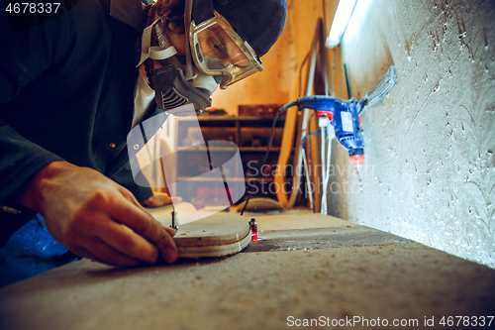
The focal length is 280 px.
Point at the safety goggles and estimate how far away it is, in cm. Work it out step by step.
Location: (222, 51)
Endpoints: (191, 23), (248, 75)
Apparent span = sqrt((248 - 191)^2 + (75 - 23)^2) = 77 px
Actual span ≈ 12.4 cm
Distance from the camera = focal length * actual span / apparent span = 280 * 12.4 / 77 = 45.1 cm
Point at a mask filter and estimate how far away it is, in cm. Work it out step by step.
Location: (177, 91)
Endpoints: (152, 76), (206, 107)
Apparent span = sqrt((206 - 152)^2 + (107 - 76)^2) = 62 px
Actual span ≈ 9.7 cm
Distance from the camera = focal length * actual span / apparent span = 280 * 9.7 / 62 = 43.8 cm
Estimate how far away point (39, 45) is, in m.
0.31
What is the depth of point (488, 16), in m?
0.22
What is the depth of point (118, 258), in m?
0.22
